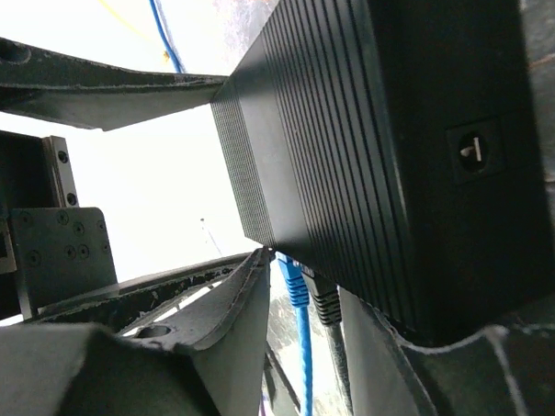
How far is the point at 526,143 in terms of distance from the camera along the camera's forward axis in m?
0.06

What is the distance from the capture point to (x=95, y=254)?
0.19m

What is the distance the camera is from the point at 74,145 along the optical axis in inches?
25.63

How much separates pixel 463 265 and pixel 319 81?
42 millimetres

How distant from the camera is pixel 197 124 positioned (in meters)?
0.52

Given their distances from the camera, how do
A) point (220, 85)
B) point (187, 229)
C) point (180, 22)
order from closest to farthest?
point (220, 85) < point (180, 22) < point (187, 229)

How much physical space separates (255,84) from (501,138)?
73mm

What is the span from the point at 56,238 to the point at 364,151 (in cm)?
14.8

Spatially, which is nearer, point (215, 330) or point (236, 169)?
point (215, 330)

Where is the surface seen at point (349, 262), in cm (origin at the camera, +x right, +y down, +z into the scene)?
(1.6, 1.2, 8.5)

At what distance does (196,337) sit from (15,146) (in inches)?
6.13

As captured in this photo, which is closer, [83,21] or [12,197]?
[12,197]

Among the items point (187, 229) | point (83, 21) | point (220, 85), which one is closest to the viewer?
point (220, 85)

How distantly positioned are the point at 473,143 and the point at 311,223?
4.8 centimetres

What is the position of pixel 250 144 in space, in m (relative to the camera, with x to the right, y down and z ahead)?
(-0.009, -0.022, 0.139)

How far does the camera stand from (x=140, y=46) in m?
0.63

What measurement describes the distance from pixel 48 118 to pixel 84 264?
62mm

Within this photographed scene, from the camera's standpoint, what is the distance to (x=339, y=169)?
7.6 cm

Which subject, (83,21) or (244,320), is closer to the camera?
(244,320)

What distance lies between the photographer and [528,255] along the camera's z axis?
6.3 cm

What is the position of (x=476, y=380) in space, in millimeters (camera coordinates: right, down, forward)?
(17, 15, 33)

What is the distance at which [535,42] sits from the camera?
59 millimetres

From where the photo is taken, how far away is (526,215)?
63mm
